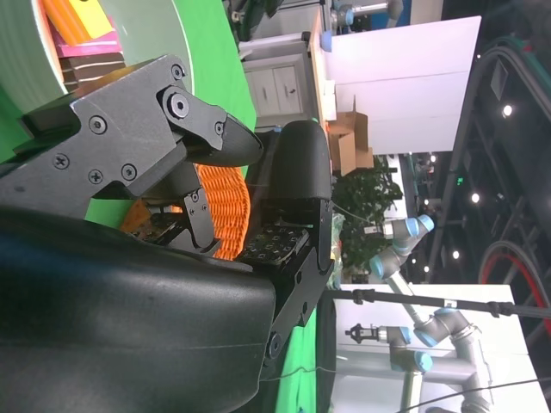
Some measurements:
- Compare the point at 419,175 with the point at 339,114: which one is closer to the camera? Answer in JSON.
- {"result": "point at 339,114"}
- whats closer to the camera the point at 84,366 or the point at 485,148
Answer in JSON.
- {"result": "point at 84,366"}
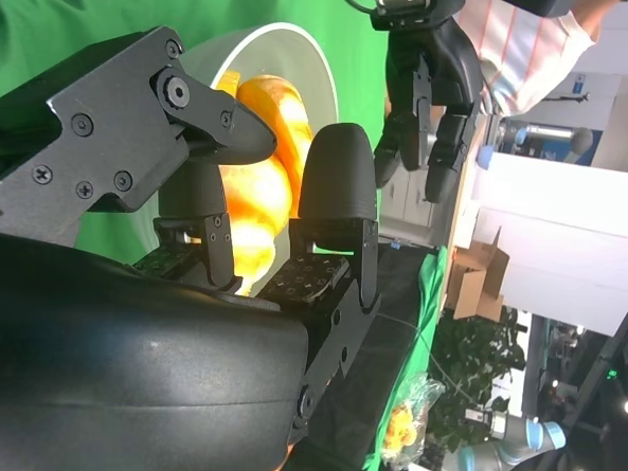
- Compare the point at 453,74 with the point at 483,447: which one is closer to the camera? Answer in JSON.
- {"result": "point at 453,74"}
- whats closer to the camera the point at 543,233 or the point at 399,134
Answer in JSON.
- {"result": "point at 399,134"}
